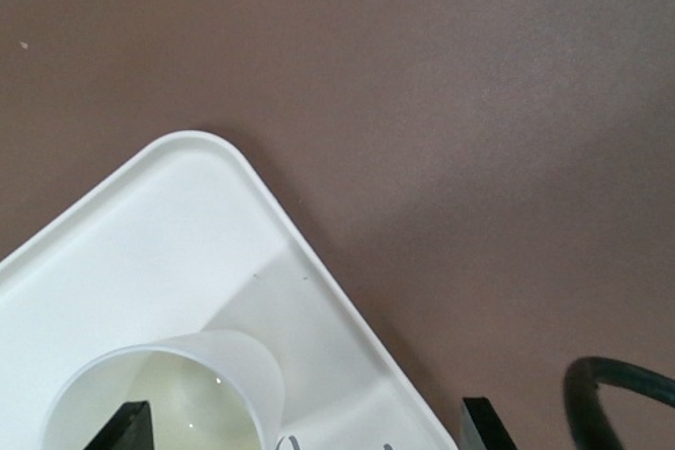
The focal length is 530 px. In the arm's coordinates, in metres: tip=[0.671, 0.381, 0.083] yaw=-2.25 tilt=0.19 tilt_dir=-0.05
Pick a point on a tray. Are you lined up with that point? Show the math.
Tray: at (179, 247)
Where the gripper would land: (336, 350)
Error right in the image ≈ -0.075 m
Error up in the image ≈ 0.050 m
Image right, in the arm's axes = (cos(yaw), sin(yaw)) = (cos(-2.25), sin(-2.25)) = (-0.628, -0.778)
Image up, in the arm's axes = (-sin(yaw), cos(yaw)) = (0.778, -0.628)
Move = error right × image right + error up × image up = -0.075 × (-0.628, -0.778) + 0.050 × (0.778, -0.628) = (0.086, 0.027) m
Goal = tip + move = (0.671, 0.381) + (0.086, 0.027) = (0.757, 0.408) m
Distance to move = √(0.086² + 0.027²) = 0.090 m
Lined up (within 0.02 m)? 0.090 ≥ 0.02, so no
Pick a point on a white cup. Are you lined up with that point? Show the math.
White cup: at (206, 410)
Where the gripper would land: (336, 350)
Error right in the image ≈ -0.061 m
Error up in the image ≈ -0.028 m
Image right, in the arm's axes = (cos(yaw), sin(yaw)) = (cos(-2.25), sin(-2.25)) = (-0.628, -0.778)
Image up, in the arm's axes = (-sin(yaw), cos(yaw)) = (0.778, -0.628)
Move = error right × image right + error up × image up = -0.061 × (-0.628, -0.778) + (-0.028) × (0.778, -0.628) = (0.017, 0.065) m
Goal = tip + move = (0.671, 0.381) + (0.017, 0.065) = (0.688, 0.446) m
Distance to move = √(0.017² + 0.065²) = 0.067 m
Lined up (within 0.02 m)? 0.067 ≥ 0.02, so no
